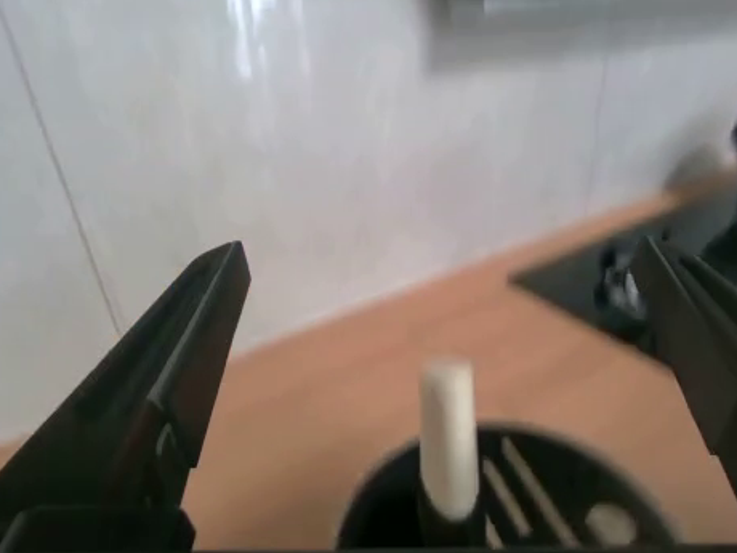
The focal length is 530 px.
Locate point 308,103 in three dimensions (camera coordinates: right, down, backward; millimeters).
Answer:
(-67, -196, -599)

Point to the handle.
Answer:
(447, 435)

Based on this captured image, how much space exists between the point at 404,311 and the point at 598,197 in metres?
0.43

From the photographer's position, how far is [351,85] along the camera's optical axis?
60.8cm

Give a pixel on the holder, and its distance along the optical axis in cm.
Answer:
[534,507], 22.8 cm

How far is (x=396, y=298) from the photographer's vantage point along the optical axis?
0.73 metres

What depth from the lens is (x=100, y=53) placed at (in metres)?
0.50

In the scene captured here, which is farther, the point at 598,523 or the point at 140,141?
the point at 140,141

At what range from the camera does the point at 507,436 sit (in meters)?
0.26

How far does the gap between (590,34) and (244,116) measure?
1.630ft

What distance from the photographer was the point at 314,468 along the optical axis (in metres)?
0.50

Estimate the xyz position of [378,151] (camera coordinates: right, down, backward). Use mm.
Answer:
(14, -157, -657)

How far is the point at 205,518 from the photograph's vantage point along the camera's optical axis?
0.46m

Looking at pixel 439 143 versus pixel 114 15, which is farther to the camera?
pixel 439 143

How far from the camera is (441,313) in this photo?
68.9 centimetres

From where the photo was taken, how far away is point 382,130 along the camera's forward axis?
2.121 ft

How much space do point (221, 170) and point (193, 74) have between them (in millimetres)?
102

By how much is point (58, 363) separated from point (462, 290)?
0.50 meters

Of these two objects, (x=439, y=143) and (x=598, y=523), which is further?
(x=439, y=143)
